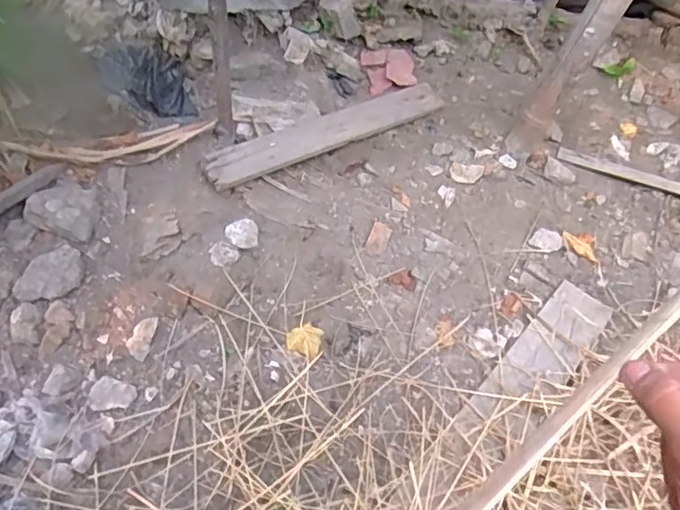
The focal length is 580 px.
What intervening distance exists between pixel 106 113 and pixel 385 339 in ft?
2.45

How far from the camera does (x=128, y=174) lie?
114.6cm

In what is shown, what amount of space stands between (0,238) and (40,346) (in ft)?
0.72

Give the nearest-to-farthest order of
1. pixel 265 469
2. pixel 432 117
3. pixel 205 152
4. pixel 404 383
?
pixel 265 469 → pixel 404 383 → pixel 205 152 → pixel 432 117

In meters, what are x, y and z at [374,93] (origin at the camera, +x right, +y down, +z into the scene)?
(0.082, -0.381, 1.358)

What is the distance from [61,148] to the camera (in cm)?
114.5

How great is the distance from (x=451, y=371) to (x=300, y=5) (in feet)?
3.03

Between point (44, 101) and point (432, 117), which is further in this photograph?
point (432, 117)

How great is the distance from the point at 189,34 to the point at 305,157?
1.295 feet

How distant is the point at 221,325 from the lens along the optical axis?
1.00m

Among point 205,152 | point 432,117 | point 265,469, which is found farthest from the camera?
point 432,117

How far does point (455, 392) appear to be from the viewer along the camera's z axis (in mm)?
965

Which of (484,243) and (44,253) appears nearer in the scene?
(44,253)

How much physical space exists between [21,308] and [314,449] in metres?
0.55

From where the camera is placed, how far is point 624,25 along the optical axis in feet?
4.99

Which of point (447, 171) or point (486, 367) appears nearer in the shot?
point (486, 367)

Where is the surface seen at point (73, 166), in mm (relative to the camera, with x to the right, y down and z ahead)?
(-519, -173, 1122)

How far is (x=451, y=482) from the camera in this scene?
2.694 ft

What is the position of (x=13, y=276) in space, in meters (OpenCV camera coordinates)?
(-0.567, 0.037, 1.001)

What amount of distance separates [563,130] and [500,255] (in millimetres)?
402

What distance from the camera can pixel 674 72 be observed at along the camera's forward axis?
145.6 cm

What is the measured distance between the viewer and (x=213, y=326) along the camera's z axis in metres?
1.00

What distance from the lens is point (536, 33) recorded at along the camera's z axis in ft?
4.75
